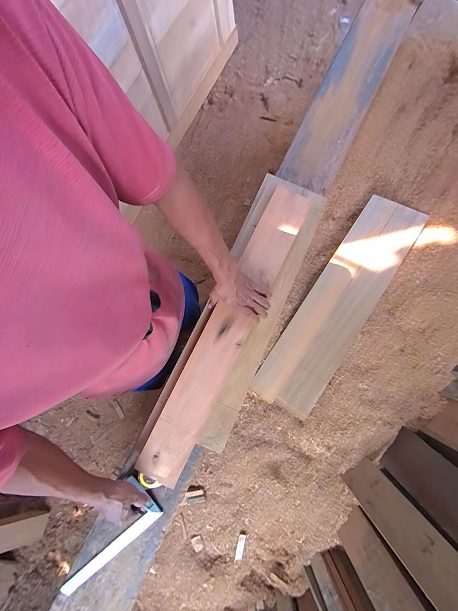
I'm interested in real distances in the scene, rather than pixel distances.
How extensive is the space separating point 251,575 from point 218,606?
0.472ft

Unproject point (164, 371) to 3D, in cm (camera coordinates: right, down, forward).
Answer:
(-23.3, 24.2, 90.8)

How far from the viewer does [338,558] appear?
2.433ft

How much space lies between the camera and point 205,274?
144.9cm

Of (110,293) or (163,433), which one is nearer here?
(110,293)

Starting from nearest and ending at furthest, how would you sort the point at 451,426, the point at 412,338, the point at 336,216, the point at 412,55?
the point at 451,426 → the point at 412,338 → the point at 336,216 → the point at 412,55

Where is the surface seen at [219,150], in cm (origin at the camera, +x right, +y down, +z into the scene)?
(-6.3, -93.3, 167.1)

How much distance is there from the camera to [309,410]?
0.787 meters

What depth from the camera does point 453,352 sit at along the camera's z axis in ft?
2.653

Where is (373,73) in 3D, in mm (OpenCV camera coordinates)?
(481, -771, 956)

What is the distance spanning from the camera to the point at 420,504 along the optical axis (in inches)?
25.57

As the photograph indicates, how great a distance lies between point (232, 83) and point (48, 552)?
2.684m

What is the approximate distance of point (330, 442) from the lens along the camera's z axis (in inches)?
31.60

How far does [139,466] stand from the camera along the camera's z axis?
567mm

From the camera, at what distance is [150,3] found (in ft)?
3.975

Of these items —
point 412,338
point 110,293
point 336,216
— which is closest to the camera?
point 110,293

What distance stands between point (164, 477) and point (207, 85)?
2.035m

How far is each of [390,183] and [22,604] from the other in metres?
2.204

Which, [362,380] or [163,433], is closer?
[163,433]

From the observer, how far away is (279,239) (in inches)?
28.29

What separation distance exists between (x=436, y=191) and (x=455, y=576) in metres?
1.080

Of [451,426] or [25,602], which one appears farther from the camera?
[25,602]

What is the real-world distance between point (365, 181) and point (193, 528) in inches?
55.05
